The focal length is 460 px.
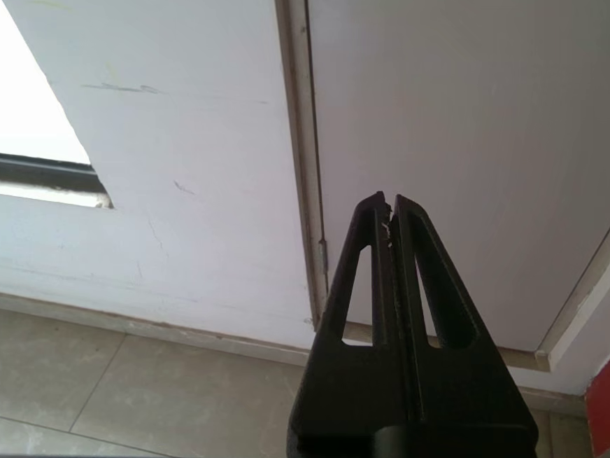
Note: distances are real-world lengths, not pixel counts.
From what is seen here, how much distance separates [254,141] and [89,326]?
3.006 feet

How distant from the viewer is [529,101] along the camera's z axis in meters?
0.61

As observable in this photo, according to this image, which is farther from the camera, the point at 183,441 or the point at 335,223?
the point at 183,441

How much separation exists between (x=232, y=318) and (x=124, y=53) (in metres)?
0.68

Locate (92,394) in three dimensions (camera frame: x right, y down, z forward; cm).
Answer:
(-54.8, 43.0, 123.2)

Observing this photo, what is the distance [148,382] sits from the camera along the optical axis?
124.1cm

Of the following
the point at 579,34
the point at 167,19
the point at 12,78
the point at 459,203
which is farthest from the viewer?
the point at 12,78

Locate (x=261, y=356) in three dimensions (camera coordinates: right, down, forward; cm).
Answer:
(-11.6, 34.5, 125.0)

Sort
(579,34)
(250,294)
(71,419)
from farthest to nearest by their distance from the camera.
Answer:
1. (71,419)
2. (250,294)
3. (579,34)

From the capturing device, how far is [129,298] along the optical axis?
1.22 m

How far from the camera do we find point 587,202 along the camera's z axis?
69.1 cm

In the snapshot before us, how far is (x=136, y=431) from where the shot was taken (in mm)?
1161

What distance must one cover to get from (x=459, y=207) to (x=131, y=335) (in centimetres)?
99.8

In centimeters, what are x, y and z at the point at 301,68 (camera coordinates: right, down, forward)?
(-0.4, -23.4, 67.0)

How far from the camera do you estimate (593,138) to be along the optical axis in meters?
0.61

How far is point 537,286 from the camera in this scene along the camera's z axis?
85.8cm

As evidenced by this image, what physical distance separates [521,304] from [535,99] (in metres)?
0.47

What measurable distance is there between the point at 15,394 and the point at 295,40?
1185 millimetres

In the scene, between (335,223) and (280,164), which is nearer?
(280,164)

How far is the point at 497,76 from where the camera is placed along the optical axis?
0.59 meters

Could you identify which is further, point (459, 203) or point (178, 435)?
point (178, 435)

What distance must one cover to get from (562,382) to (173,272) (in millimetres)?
933

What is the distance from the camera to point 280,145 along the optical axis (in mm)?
738
